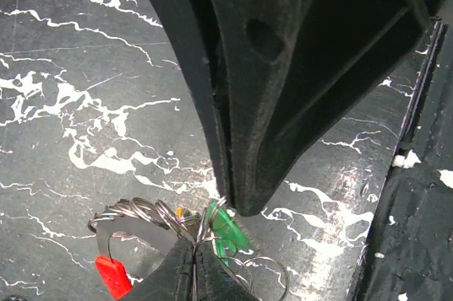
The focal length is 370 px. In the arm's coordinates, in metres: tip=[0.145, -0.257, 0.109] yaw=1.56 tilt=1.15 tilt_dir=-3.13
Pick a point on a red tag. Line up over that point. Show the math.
Red tag: at (110, 268)
Spot straight below the gripper: (202, 270)
Error right in the image ≈ -0.046 m
Error up in the image ≈ -0.004 m
Image right, in the arm's axes = (cos(yaw), sin(yaw)) = (cos(1.56), sin(1.56)) = (0.011, 1.000)
Image up, in the arm's axes = (-sin(yaw), cos(yaw)) = (-1.000, 0.011)
Move = error right * image right + error up * image up = -0.046 * (0.011, 1.000) + (-0.004) * (-1.000, 0.011) = (0.003, -0.046) m
Target = tip + move = (0.145, -0.257) + (0.003, -0.046) = (0.148, -0.303) m
Distance to move = sqrt(0.003^2 + (-0.046)^2) = 0.046 m
Lined up to begin with (within 0.02 m)? 0.046 >= 0.02, so no
